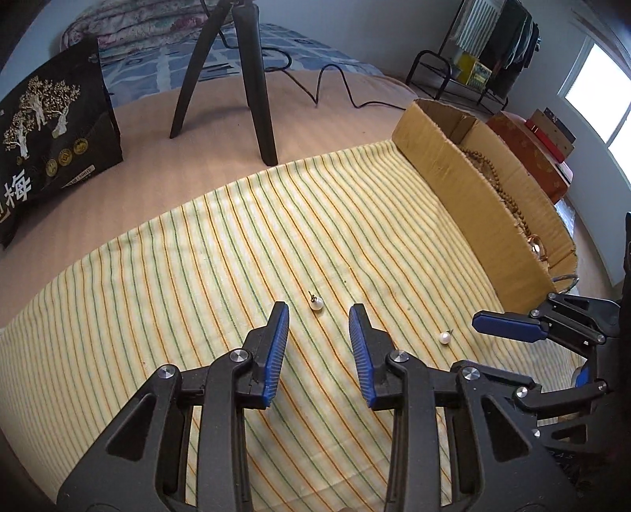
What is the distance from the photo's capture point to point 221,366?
7.0 cm

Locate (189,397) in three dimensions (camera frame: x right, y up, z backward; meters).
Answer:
(-0.043, -0.050, -0.062)

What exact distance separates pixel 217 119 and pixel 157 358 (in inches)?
10.21

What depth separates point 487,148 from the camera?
0.28 meters

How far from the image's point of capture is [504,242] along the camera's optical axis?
0.537 ft

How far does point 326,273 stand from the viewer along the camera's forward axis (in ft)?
0.54

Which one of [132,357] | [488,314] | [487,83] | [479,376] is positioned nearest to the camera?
[479,376]

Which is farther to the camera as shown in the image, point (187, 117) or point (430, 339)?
point (187, 117)

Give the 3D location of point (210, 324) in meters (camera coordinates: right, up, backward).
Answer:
(-0.063, -0.045, -0.129)

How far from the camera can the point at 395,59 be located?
4.874 ft

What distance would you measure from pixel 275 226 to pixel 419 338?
0.13m

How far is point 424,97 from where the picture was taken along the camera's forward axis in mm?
1452

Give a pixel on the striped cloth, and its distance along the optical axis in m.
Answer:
[197,252], 0.150 m

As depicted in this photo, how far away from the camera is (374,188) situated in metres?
0.22

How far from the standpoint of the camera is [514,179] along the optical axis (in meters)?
0.26

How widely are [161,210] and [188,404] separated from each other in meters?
0.15

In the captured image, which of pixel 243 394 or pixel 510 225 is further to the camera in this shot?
pixel 510 225

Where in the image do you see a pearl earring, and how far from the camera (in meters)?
[316,303], 0.149 meters

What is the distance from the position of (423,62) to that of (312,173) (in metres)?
2.11
